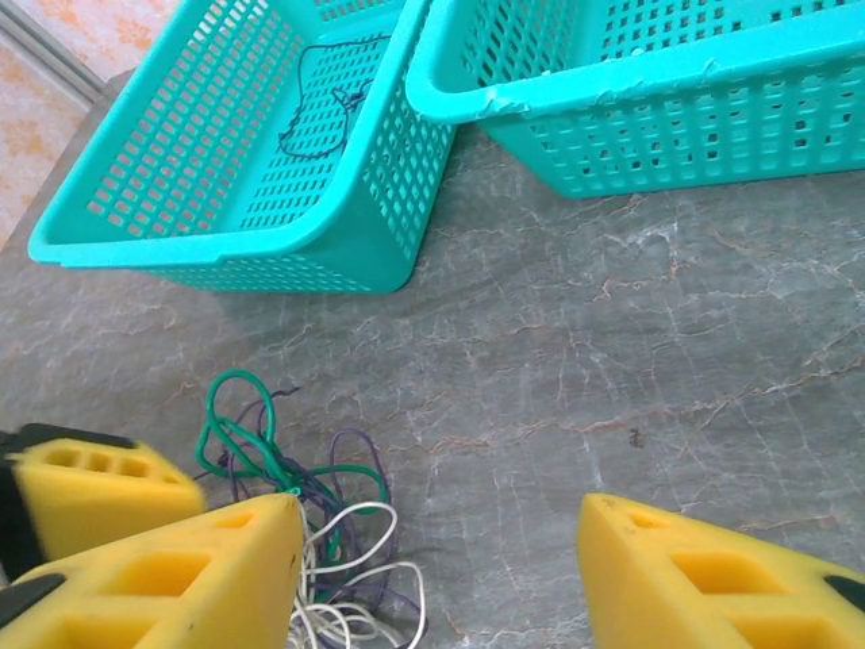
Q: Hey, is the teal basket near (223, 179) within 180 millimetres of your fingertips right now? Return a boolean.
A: false
